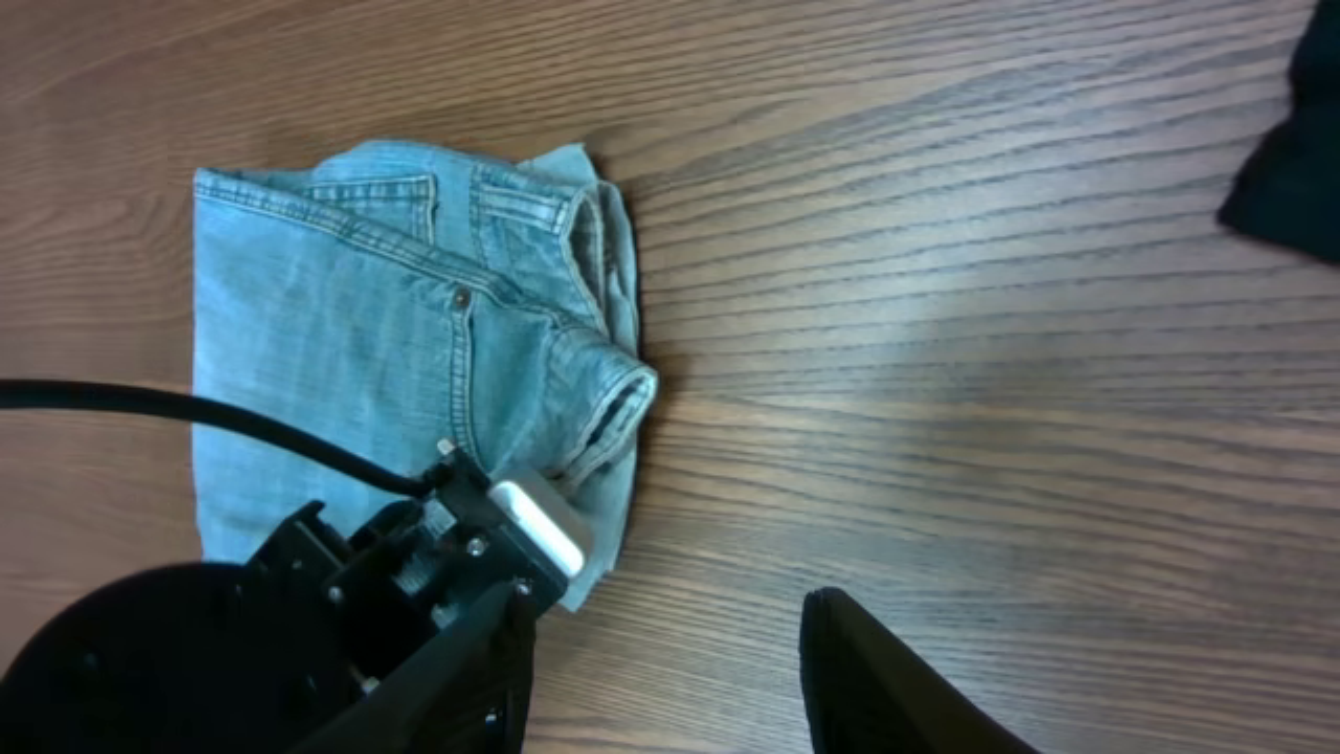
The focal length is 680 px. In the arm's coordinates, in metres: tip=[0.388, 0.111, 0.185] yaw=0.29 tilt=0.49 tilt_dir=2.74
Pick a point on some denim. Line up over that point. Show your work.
Denim: pixel (415, 271)
Going straight down, the gripper lands at: (851, 409)
Error right in the picture ≈ -0.206 m
Error up in the picture ≈ 0.056 m
Picture right, in the arm's axes = (cos(yaw), sin(yaw)) = (cos(0.29), sin(0.29)) = (0.958, 0.286)
Picture up, in the arm's axes = (-sin(yaw), cos(yaw)) = (-0.286, 0.958)
Move = error right × picture right + error up × picture up = -0.206 × (0.958, 0.286) + 0.056 × (-0.286, 0.958) = (-0.213, -0.005) m
Goal = tip + move = (0.388, 0.111) + (-0.213, -0.005) = (0.175, 0.106) m
Length of the move = √((-0.213)² + (-0.005)²) = 0.213 m
Lined up to begin with (within 0.02 m)? 0.213 ≥ 0.02, so no
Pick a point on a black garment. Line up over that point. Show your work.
Black garment: pixel (1282, 208)
Going straight down, the gripper lands at: (851, 409)
Error right in the picture ≈ 0.128 m
Error up in the picture ≈ 0.073 m
Picture right, in the arm's axes = (cos(yaw), sin(yaw)) = (cos(0.29), sin(0.29)) = (0.958, 0.286)
Picture up, in the arm's axes = (-sin(yaw), cos(yaw)) = (-0.286, 0.958)
Move = error right × picture right + error up × picture up = 0.128 × (0.958, 0.286) + 0.073 × (-0.286, 0.958) = (0.102, 0.107) m
Goal = tip + move = (0.388, 0.111) + (0.102, 0.107) = (0.490, 0.218) m
Length of the move = √(0.102² + 0.107²) = 0.148 m
Lined up to begin with (within 0.02 m)? 0.148 ≥ 0.02, so no
